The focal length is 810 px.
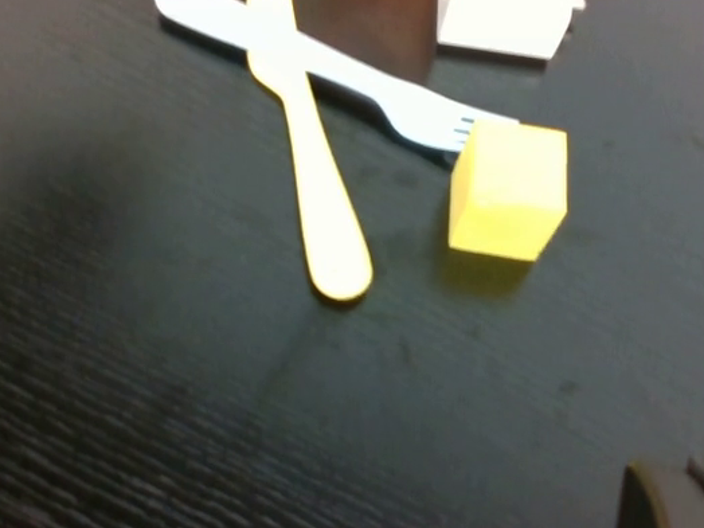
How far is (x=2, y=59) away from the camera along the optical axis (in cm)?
33.4

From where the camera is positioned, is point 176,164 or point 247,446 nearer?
point 247,446

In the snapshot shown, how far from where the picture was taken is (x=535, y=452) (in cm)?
28.6

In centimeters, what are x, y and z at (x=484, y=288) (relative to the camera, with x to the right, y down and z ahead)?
(5.1, 0.9, 31.6)

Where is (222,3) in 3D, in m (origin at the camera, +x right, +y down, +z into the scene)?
(-0.057, -0.114, 0.364)

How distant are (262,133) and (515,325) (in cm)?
12.8

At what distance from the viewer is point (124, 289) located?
29.4cm

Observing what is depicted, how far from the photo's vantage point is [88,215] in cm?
30.6

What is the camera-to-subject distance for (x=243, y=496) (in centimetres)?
26.5

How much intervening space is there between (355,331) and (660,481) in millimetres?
199

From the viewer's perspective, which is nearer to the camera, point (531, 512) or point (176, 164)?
point (531, 512)

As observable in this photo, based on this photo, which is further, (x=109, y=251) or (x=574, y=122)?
(x=574, y=122)

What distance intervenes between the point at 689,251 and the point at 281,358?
6.92 inches

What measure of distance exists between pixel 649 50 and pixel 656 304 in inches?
5.36

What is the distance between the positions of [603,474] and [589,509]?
0.047ft

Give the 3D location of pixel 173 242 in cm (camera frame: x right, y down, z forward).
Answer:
(-6.6, -0.8, 30.6)

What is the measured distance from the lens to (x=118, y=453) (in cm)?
26.6

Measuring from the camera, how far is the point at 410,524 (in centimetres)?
26.8

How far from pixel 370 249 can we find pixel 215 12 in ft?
0.43

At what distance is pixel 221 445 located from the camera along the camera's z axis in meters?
0.27

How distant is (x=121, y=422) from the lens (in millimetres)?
271
